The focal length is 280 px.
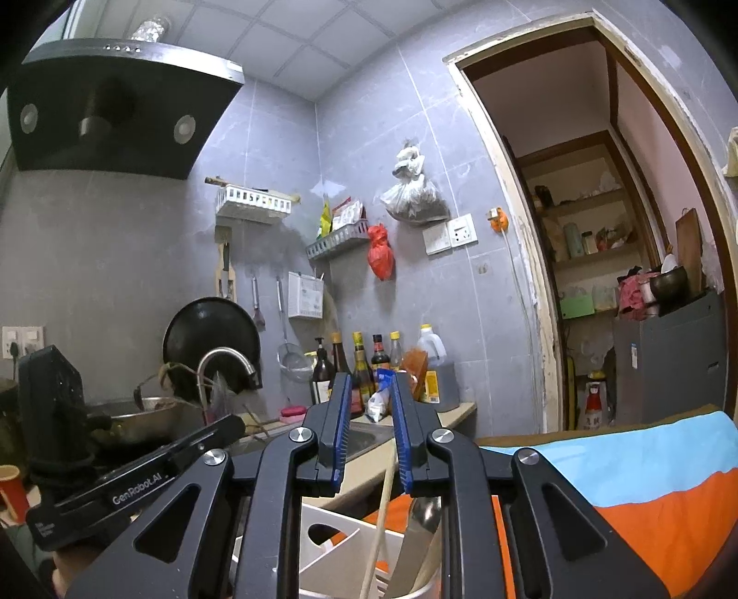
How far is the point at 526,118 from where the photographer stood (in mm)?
1514

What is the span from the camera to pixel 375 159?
1015 mm

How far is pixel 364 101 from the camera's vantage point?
105.6 centimetres

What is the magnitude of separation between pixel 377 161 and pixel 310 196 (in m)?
0.347

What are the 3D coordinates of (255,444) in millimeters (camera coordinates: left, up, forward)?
(269, -333, 594)

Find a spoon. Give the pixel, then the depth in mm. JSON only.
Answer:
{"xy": [418, 544], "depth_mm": 105}

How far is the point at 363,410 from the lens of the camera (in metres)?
0.842

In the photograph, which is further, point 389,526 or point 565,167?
point 565,167

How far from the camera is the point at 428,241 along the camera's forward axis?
86.5cm

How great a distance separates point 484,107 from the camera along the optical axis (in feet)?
2.442

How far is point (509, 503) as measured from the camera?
0.196 ft

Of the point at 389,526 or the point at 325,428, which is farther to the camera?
the point at 389,526

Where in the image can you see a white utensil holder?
[322,544]

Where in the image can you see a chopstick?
[381, 521]

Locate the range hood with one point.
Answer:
[115,106]

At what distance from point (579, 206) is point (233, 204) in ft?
6.878

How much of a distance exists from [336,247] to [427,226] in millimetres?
348

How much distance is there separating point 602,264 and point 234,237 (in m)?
2.155

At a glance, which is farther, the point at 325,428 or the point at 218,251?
the point at 218,251

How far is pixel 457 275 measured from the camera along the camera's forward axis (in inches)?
31.96

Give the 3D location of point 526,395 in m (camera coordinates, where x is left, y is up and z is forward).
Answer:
(-0.442, -0.242, 0.668)
